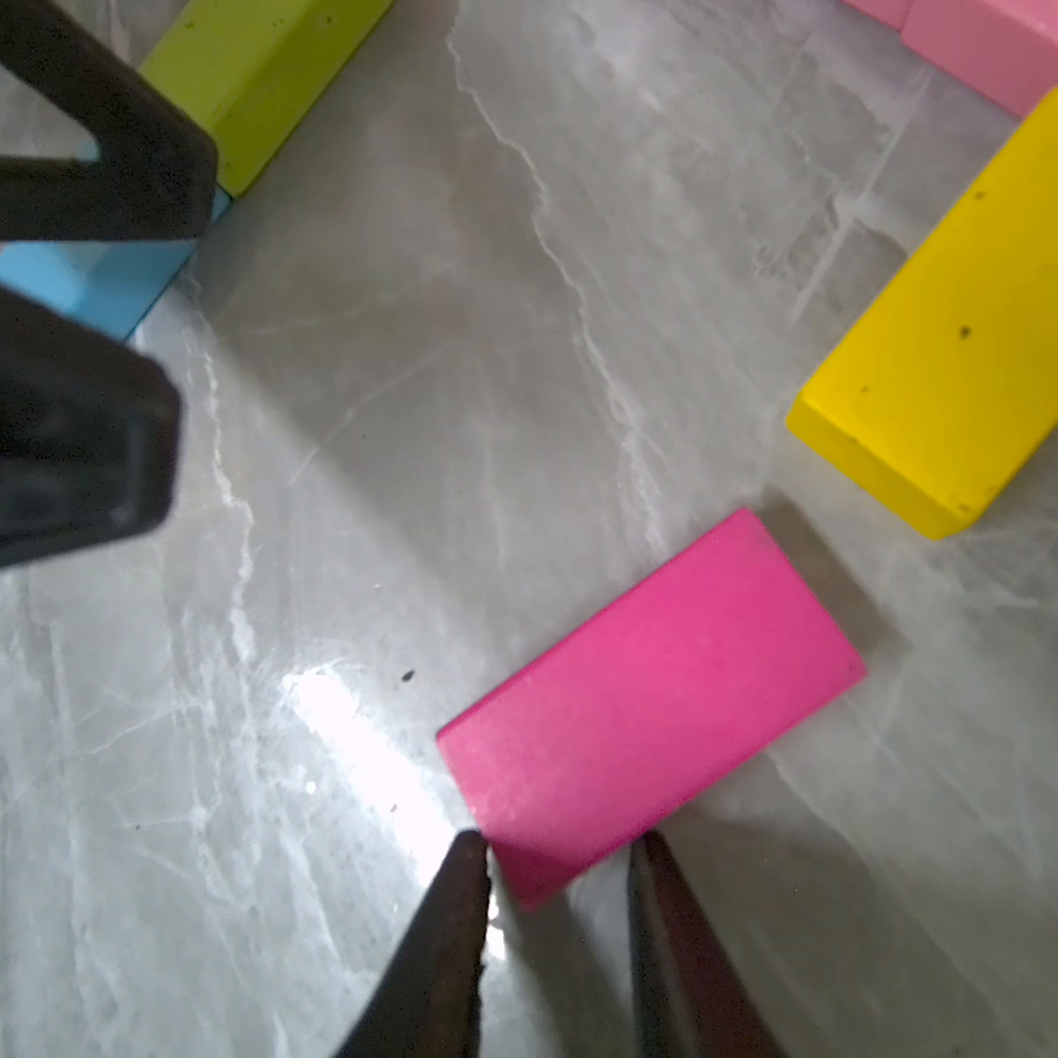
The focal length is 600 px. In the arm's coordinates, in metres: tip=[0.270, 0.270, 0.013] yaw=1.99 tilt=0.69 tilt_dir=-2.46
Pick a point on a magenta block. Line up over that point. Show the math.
Magenta block: at (654, 698)
Spot straight below the gripper: (561, 867)
Offset right in the picture ≈ 0.015 m
Offset up in the picture ≈ 0.025 m
Picture right, in the arm's axes = (cos(yaw), sin(yaw)) = (cos(1.99), sin(1.99)) = (-0.407, 0.913)
Picture up, in the arm's axes = (-sin(yaw), cos(yaw)) = (-0.913, -0.407)
Move = offset right × picture right + offset up × picture up = 0.015 × (-0.407, 0.913) + 0.025 × (-0.913, -0.407) = (-0.029, 0.004) m
New position = tip + move = (0.270, 0.270) + (-0.029, 0.004) = (0.241, 0.274) m
Length of the move = √((-0.029)² + 0.004²) = 0.029 m
Lined up before moving (within 0.02 m)? 0.029 ≥ 0.02, so no
